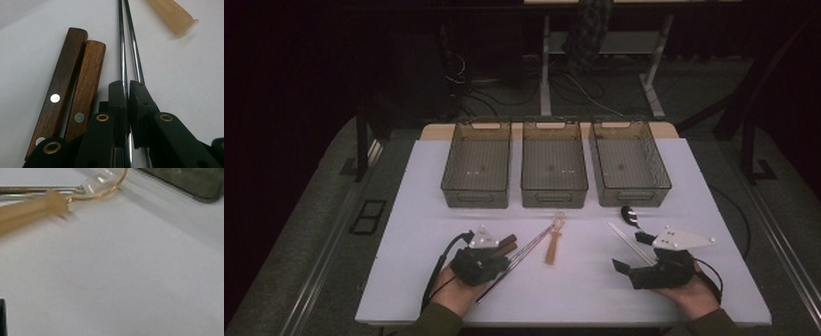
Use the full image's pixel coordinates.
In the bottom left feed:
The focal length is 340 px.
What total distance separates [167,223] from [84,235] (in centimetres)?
5.3

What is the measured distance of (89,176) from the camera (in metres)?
0.27

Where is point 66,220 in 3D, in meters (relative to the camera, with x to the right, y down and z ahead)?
(-0.030, -0.021, 0.228)

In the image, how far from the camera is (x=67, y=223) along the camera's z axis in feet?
0.74

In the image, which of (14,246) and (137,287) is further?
(14,246)

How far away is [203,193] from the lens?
0.760 feet

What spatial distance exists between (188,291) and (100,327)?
0.05 m

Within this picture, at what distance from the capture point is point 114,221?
0.23 metres

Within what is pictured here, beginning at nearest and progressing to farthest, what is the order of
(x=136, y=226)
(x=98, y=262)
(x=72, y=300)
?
(x=72, y=300), (x=98, y=262), (x=136, y=226)

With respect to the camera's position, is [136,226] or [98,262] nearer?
[98,262]

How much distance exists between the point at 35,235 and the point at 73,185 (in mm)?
59

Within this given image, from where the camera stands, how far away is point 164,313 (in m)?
0.17

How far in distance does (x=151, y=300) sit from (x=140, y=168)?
0.412 ft

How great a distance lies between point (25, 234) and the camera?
0.718ft

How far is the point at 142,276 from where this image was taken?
7.42 inches

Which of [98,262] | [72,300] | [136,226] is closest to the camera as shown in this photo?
[72,300]

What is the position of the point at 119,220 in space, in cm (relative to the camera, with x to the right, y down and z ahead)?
(0.5, -2.0, 22.6)

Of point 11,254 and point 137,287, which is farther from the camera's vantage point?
point 11,254

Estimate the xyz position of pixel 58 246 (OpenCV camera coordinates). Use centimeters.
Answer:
(-3.3, -0.3, 20.9)

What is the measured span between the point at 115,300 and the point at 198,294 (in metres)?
0.04

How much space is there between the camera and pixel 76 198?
239 mm

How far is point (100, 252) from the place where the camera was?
0.667 feet

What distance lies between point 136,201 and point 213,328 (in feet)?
0.37
